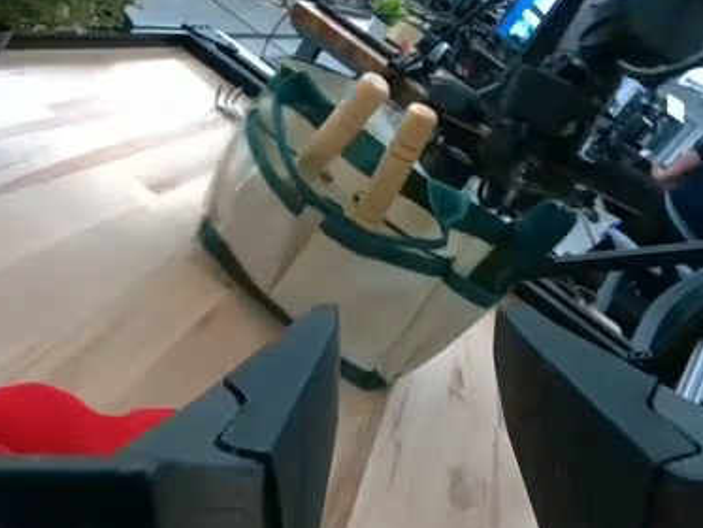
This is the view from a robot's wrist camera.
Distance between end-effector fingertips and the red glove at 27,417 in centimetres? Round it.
16 cm
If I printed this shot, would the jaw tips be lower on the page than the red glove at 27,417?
no
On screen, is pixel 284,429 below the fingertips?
yes
